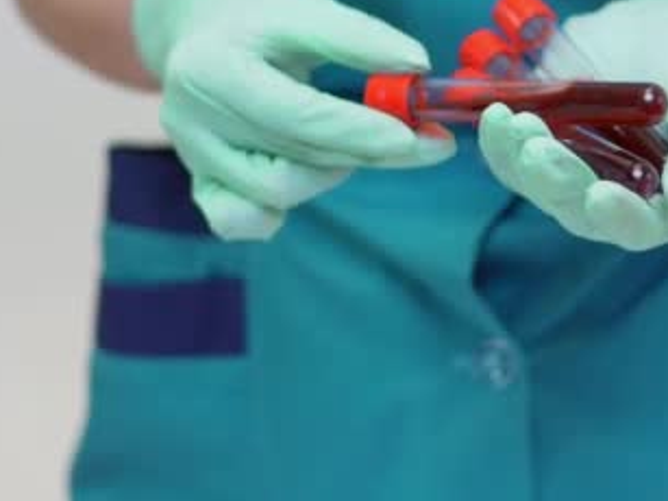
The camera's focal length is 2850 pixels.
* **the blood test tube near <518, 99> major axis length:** 104 mm.
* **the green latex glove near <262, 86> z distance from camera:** 1016 mm.
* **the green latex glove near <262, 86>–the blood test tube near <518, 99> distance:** 98 mm.
